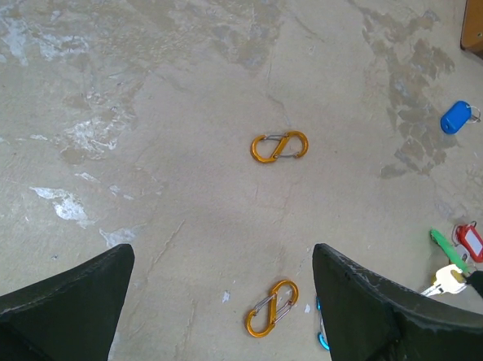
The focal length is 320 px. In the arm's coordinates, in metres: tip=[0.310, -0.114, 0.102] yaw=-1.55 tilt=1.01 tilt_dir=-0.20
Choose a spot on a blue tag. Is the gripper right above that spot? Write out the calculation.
Blue tag: at (458, 114)
Where the gripper would land: (186, 248)
Gap right in the image ≈ 0.286 m
Gap up in the image ≈ 0.141 m
Image right, in the arm's axes = (cos(yaw), sin(yaw)) = (cos(-1.55), sin(-1.55)) = (0.021, -1.000)
Image up, in the arm's axes = (-sin(yaw), cos(yaw)) = (1.000, 0.021)
Move = gap right · image right + gap up · image up = 0.286 · (0.021, -1.000) + 0.141 · (1.000, 0.021) = (0.147, -0.283) m
Goal = tip + move = (0.310, -0.114) + (0.147, -0.283) = (0.457, -0.397) m
Length of the move = √(0.147² + (-0.283)²) = 0.319 m
Lined up (within 0.02 m)? 0.319 ≥ 0.02, so no
